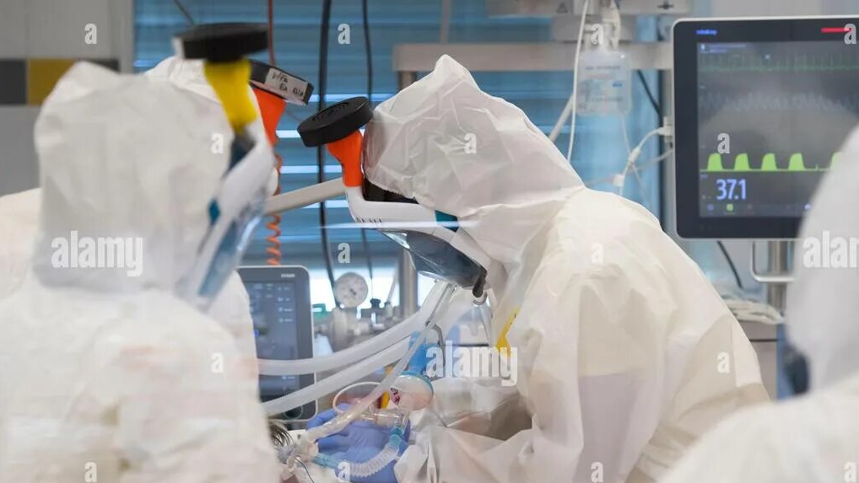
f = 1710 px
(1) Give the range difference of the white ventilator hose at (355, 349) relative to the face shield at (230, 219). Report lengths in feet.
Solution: It's 2.6 ft deeper.
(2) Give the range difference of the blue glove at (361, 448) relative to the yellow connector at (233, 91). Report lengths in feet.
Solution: It's 2.1 ft deeper.
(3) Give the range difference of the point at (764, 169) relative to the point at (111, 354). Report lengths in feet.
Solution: It's 2.8 ft deeper.
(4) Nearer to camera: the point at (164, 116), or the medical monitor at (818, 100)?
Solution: The nearer one is the point at (164, 116).
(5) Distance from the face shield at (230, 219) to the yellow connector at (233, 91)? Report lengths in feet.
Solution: My estimate is 0.5 ft.
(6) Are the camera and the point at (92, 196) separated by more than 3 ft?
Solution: Yes
